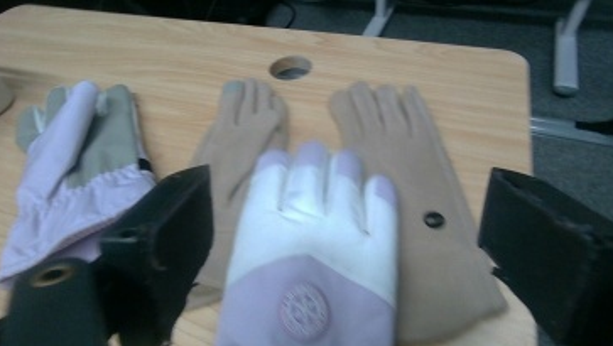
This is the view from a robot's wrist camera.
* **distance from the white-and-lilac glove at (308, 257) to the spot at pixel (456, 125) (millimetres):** 203
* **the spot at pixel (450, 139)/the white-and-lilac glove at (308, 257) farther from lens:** spot at pixel (450, 139)
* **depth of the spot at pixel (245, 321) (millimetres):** 196
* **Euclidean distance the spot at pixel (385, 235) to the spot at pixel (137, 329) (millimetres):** 183
